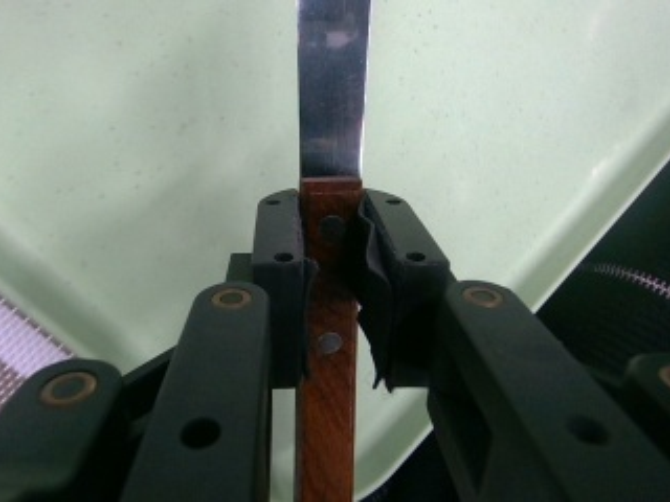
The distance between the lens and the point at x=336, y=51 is 9 cm.
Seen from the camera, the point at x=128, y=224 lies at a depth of 12 cm.
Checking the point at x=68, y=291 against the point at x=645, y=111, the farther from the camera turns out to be the point at x=645, y=111.
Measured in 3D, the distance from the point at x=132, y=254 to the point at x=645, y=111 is 22 cm.
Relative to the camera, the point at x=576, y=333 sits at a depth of 20 cm.
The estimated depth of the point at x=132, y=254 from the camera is 12 cm.
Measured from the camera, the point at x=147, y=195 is 12 cm away.
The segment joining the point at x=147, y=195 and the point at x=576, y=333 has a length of 18 cm.
